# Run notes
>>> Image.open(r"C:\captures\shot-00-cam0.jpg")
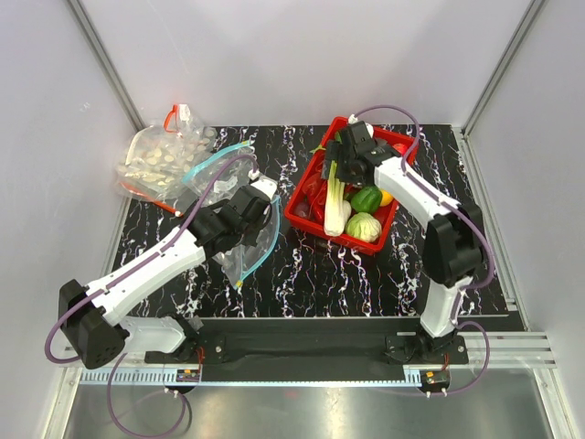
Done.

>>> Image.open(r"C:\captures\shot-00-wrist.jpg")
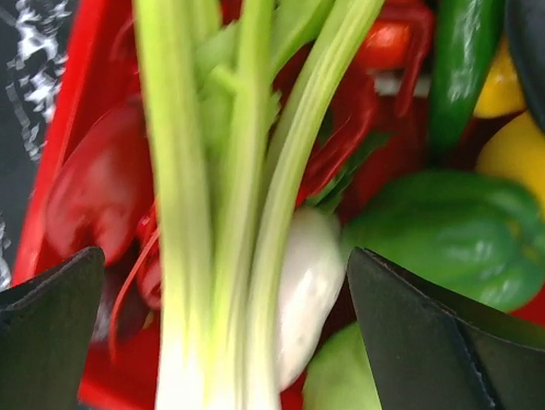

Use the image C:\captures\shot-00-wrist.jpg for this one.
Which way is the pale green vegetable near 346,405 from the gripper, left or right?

right

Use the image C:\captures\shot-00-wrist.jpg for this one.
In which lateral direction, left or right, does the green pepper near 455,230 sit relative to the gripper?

right

